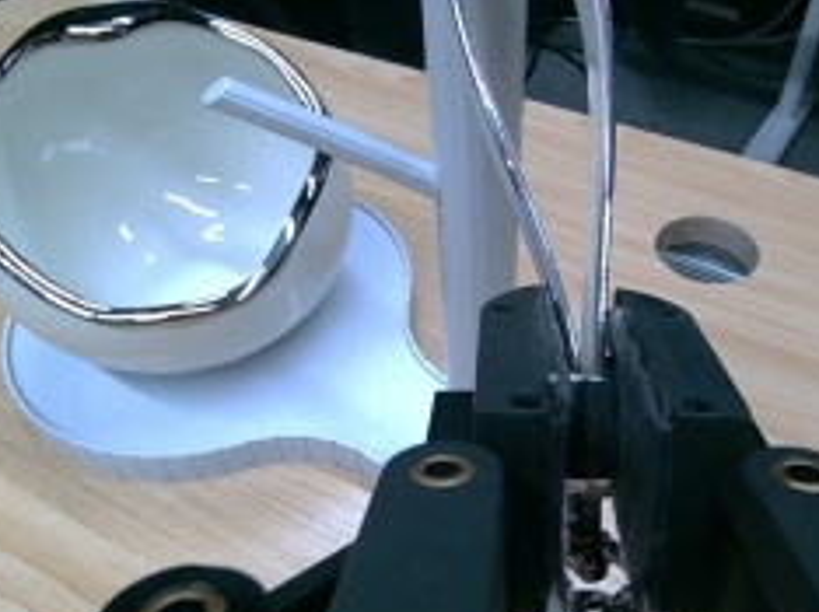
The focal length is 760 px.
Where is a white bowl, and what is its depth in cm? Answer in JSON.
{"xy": [155, 222], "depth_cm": 31.5}
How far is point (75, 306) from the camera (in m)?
0.238
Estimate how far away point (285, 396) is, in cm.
28.9
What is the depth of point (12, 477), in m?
0.280
